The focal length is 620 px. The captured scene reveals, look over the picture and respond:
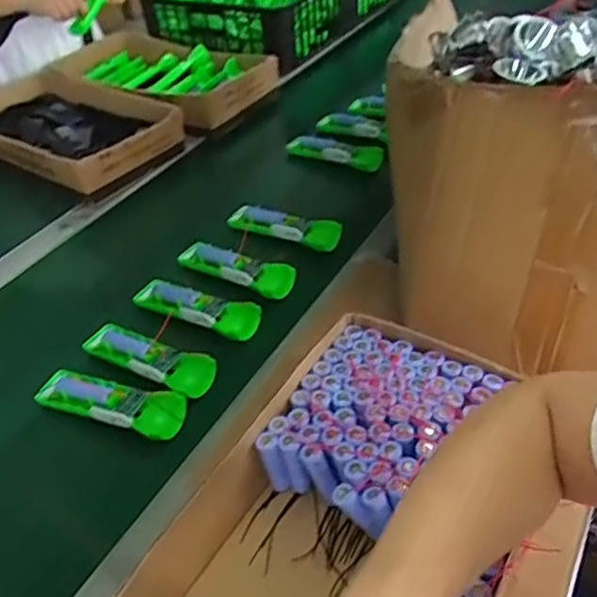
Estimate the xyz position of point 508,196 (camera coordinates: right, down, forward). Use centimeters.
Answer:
(18.1, -8.8, 53.4)

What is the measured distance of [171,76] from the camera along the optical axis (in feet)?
3.71

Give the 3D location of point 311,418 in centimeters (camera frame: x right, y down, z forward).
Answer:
(1.1, 10.0, 51.9)

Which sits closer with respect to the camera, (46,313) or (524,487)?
(524,487)

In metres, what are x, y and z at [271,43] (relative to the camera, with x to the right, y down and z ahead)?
(-0.049, -0.463, 1.128)

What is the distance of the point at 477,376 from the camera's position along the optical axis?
540 mm

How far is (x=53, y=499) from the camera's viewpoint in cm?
111.1

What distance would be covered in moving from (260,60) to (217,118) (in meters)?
0.14

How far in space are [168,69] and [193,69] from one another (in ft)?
0.20

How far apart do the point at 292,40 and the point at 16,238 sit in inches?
23.58

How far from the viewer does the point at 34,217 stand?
3.551 feet

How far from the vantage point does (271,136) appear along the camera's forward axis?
110.1 cm

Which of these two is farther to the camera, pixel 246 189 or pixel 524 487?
pixel 246 189

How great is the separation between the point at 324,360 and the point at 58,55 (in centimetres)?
90.2

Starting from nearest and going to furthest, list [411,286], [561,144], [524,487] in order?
1. [524,487]
2. [561,144]
3. [411,286]

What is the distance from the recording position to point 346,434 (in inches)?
19.87

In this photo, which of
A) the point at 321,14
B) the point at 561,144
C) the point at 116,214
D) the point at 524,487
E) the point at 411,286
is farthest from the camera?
the point at 321,14

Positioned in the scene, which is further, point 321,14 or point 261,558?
point 321,14

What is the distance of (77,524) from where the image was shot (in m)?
1.11

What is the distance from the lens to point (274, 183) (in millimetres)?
1117

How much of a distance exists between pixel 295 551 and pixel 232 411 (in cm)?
16.4

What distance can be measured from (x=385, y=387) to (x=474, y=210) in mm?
177

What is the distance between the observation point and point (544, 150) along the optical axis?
1.611ft
